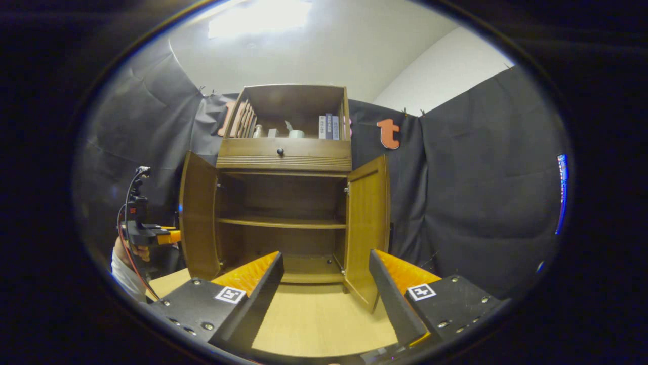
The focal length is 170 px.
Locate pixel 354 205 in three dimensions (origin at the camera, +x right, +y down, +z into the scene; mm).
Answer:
(104, 74, 556)

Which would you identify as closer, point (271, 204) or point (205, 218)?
point (205, 218)

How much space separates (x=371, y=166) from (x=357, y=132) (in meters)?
0.814

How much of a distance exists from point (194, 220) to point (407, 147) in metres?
1.412

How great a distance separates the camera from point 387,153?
1122 millimetres

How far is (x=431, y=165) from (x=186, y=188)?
1.447 m

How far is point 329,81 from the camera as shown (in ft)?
6.621

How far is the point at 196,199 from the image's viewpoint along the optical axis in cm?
40.6

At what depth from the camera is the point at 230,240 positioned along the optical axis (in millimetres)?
646

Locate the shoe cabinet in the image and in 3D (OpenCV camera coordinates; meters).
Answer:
(284, 203), at (-0.239, 0.111, 0.934)

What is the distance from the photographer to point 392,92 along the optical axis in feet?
6.139

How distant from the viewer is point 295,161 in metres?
0.607

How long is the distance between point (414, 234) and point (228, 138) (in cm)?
132.8

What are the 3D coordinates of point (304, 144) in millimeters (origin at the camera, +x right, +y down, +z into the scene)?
(-82, -190, 626)

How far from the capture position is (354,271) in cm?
49.6

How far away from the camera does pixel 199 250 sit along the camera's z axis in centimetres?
38.1

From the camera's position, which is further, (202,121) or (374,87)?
(374,87)

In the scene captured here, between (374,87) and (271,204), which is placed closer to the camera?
(271,204)

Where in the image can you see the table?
[314,319]
